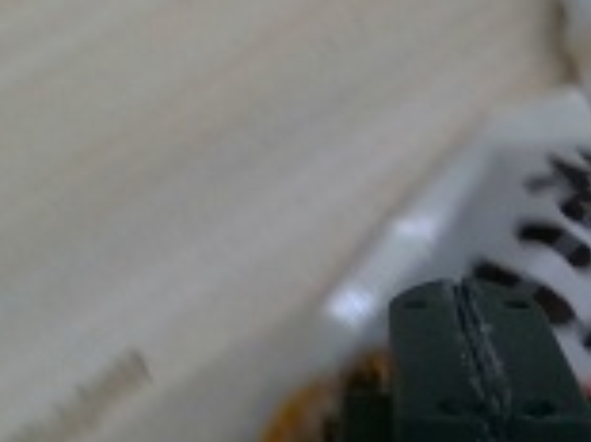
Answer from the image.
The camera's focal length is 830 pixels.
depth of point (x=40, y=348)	0.15 metres
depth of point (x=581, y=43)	0.15 metres
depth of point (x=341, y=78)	0.16 metres
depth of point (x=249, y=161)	0.16 metres
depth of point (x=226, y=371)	0.14 metres
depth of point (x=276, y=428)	0.13 metres
